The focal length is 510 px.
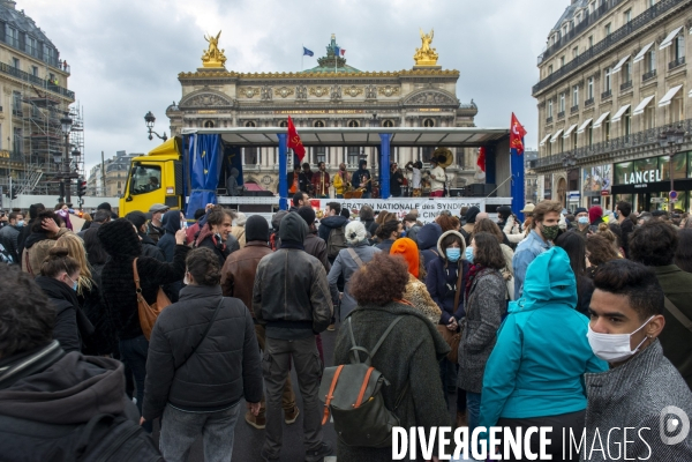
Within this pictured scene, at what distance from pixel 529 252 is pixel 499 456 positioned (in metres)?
2.21

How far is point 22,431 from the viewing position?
53.7 inches

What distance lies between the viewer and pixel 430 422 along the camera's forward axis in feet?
9.32

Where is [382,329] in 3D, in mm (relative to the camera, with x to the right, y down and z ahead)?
(203, 552, 2879)

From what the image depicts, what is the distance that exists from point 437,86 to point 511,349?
193ft

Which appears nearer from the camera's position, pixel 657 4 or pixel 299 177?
pixel 299 177

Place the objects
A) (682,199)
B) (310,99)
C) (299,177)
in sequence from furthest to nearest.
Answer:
(310,99)
(682,199)
(299,177)

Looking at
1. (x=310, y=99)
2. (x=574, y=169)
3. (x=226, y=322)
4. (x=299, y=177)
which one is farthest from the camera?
(x=310, y=99)

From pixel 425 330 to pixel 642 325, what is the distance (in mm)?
1143

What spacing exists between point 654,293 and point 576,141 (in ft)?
148

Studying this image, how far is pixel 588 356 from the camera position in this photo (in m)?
2.83

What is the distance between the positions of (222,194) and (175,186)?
4.22ft

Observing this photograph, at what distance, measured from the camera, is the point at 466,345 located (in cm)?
382

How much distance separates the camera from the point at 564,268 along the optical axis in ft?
9.23

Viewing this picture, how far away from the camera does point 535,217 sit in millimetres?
4961

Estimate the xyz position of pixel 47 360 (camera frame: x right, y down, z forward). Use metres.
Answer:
(-0.88, 0.38, 1.51)

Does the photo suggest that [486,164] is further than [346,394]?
Yes

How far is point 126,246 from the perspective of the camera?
417 centimetres

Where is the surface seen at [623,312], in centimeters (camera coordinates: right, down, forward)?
(110, 32, 205)

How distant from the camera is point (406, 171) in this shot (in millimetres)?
15797

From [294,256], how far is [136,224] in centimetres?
347

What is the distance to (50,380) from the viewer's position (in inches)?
56.8

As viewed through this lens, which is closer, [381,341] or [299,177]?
[381,341]
